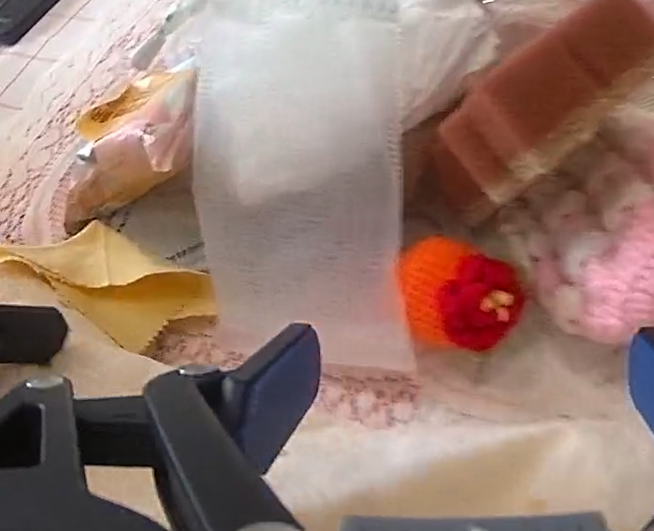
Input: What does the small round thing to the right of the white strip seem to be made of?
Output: It seems to be made of knitted or crocheted yarn.
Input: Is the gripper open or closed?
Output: Open
Input: the depth at the white gauze strip near column 301, row 197? A rough figure will do.
Output: Roughly 11 inches.
Input: Give the depth of the brown sponge block near column 554, row 94 relative to the camera. A rough figure will do.
Output: Roughly 8 inches.
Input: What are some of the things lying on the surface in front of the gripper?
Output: Gauze strip, knitted items, yellow cloth, brown block, wrapped pack
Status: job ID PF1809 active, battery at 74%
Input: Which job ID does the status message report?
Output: PF1809
